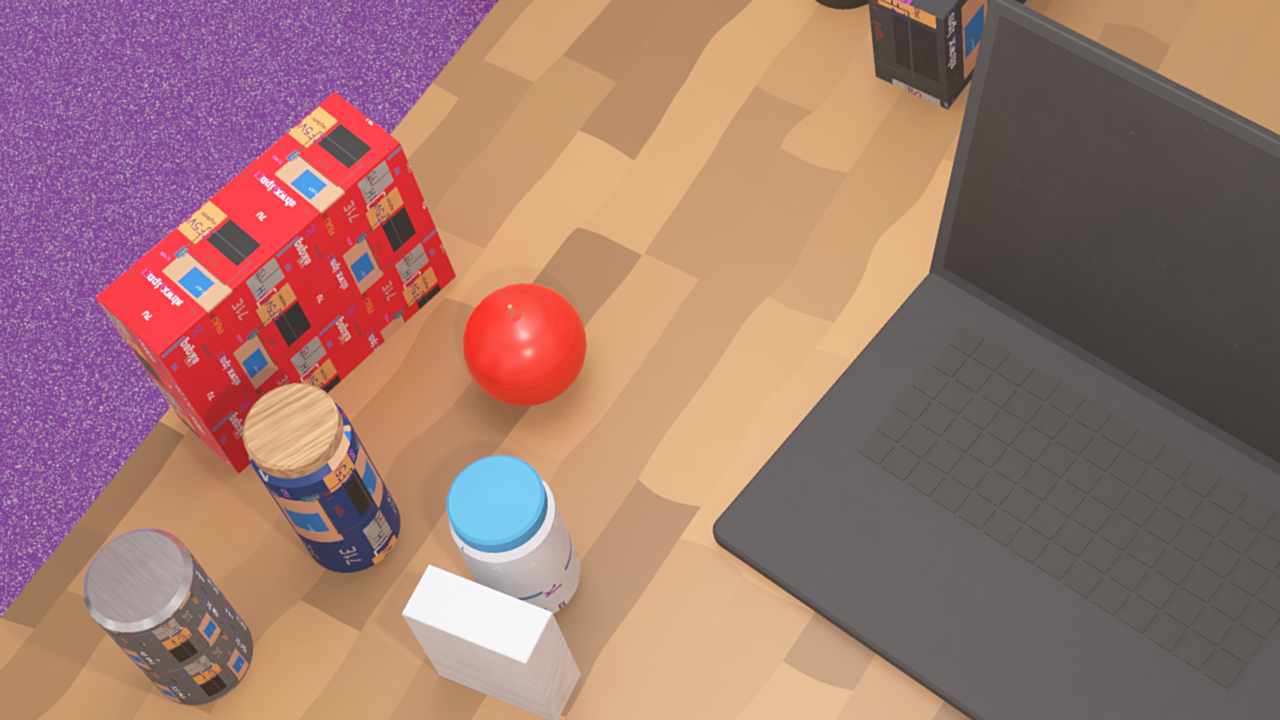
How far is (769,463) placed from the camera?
132.7 centimetres

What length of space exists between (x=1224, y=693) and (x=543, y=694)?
0.389 m

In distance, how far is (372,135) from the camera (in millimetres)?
1325

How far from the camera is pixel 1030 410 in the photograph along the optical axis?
4.320 feet

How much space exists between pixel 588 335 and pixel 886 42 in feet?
0.932

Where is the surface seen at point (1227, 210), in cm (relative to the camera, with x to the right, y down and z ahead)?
(33.1, -8.4, 119.6)

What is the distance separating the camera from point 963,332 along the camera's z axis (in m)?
1.353

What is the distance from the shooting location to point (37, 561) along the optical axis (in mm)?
2478

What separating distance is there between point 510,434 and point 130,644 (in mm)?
283

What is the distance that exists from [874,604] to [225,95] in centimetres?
174.7

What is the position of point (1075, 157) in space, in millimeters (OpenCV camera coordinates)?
(256, -119, 1250)

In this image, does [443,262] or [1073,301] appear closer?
[1073,301]

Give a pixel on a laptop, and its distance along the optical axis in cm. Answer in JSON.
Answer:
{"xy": [1060, 411], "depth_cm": 131.4}

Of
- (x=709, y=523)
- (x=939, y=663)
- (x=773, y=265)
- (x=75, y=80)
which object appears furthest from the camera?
(x=75, y=80)

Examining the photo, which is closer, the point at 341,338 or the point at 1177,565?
the point at 1177,565

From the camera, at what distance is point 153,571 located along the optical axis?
122.9 cm

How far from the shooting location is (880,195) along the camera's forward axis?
1.431 m

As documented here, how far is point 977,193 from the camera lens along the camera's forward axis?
4.322 feet
